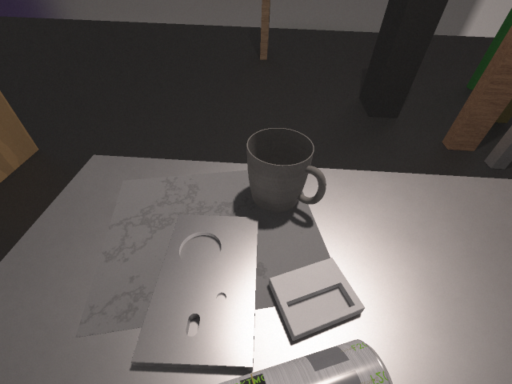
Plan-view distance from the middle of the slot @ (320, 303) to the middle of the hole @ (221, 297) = 10.2 centimeters
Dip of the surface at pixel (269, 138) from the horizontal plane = 89 deg
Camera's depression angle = 44 deg
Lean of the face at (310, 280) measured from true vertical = 90 deg
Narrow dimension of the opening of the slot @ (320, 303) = 2.6 centimeters
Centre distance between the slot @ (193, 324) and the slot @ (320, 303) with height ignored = 12.9 centimeters
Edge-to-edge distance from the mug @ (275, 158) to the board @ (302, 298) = 7.5 centimeters
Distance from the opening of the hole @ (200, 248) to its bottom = 0.7 centimeters
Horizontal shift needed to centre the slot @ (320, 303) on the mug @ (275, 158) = 17.6 centimeters
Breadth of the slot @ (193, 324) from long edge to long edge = 1.2 centimeters
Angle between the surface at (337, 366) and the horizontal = 21 deg
